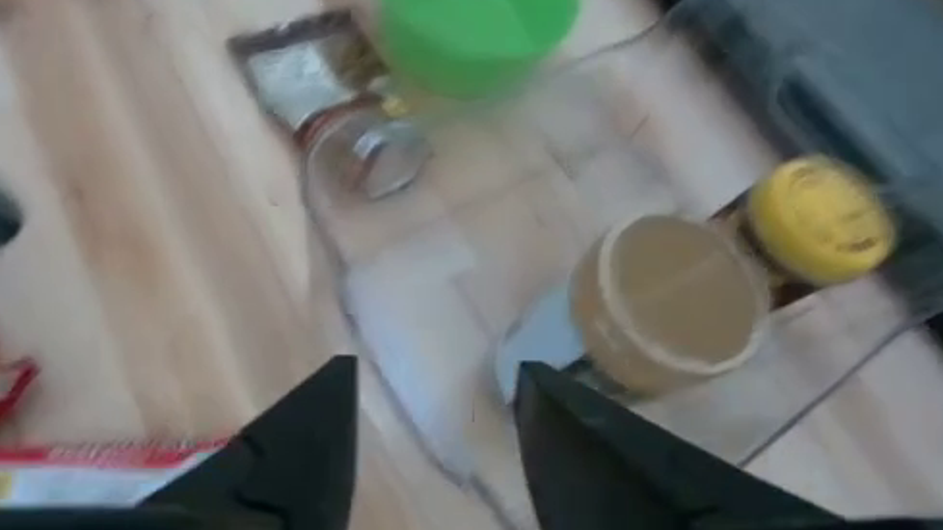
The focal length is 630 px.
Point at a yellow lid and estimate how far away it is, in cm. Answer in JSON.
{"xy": [820, 218], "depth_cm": 22.7}
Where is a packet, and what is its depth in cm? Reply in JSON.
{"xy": [311, 64], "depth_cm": 35.4}
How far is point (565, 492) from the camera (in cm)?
8.2
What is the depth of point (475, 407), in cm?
29.1
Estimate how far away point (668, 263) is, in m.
0.211
